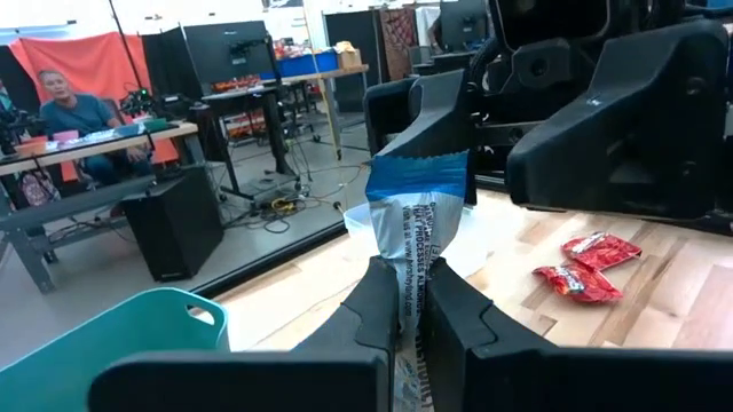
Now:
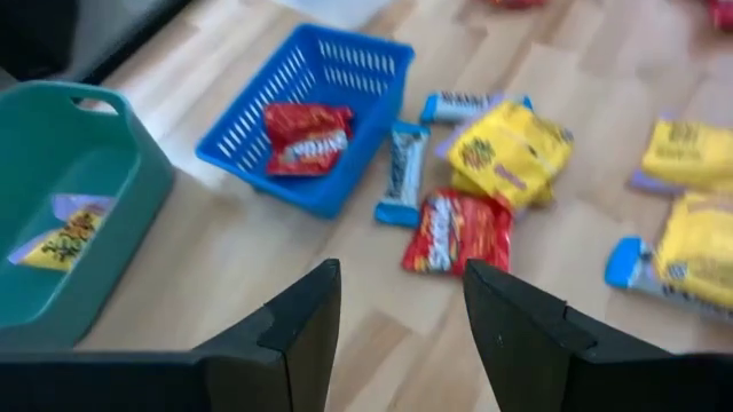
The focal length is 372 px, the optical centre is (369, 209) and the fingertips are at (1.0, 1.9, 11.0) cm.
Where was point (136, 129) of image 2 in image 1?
[222, 340]
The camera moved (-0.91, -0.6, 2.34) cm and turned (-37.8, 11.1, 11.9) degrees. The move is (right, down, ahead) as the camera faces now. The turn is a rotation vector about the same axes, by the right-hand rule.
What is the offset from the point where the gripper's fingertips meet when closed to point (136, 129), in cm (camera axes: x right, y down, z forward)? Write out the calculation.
In image 1: (222, 340)
Lens distortion: small
Without the rotation = (222, 340) rotated by (37.8, -11.1, -11.9) degrees = (143, 125)
Shift in x = 143 - 136 = 7 px, too small to triangulate
Estimated depth ~ 27.7 cm
Right of the camera ~ -17.5 cm
Down from the camera ~ -6.0 cm
From the fingertips = (right, down, depth) - fingertips = (-17.5, -6.0, 27.7) - (1.0, 1.9, 11.0) = (-18.5, -7.9, 16.7) cm
If I closed now, would that point be between the fingertips? no
